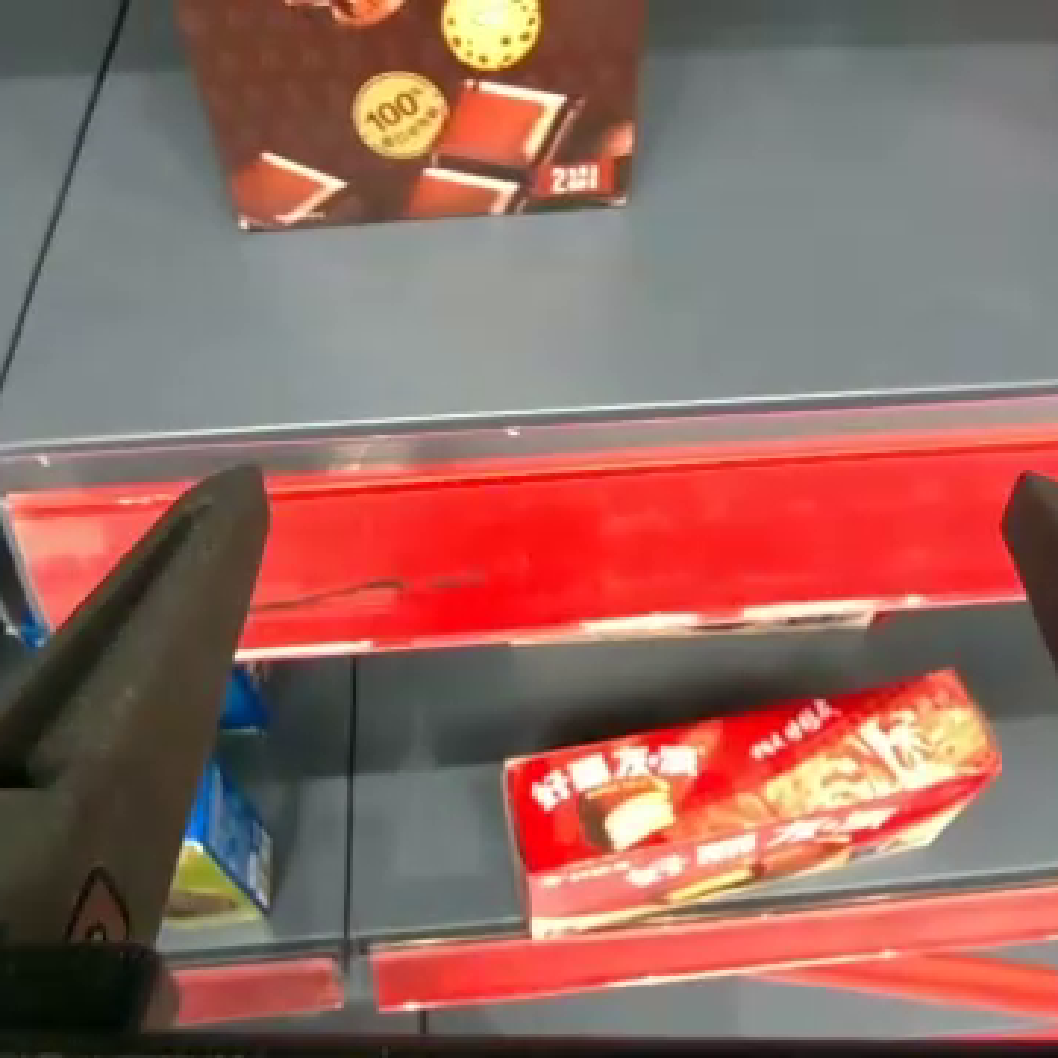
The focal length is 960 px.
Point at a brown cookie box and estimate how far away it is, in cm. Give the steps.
Location: (421, 107)
Endpoints: (210, 114), (633, 114)
Apparent size = 633 − 210 = 423 px
True size ≈ 9.1 cm
Distance from the camera = focal length × true size ÷ apparent size = 960 × 9.1 ÷ 423 = 20.7 cm
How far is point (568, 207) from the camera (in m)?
0.230
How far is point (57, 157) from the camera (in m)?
0.238
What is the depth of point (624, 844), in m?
0.464
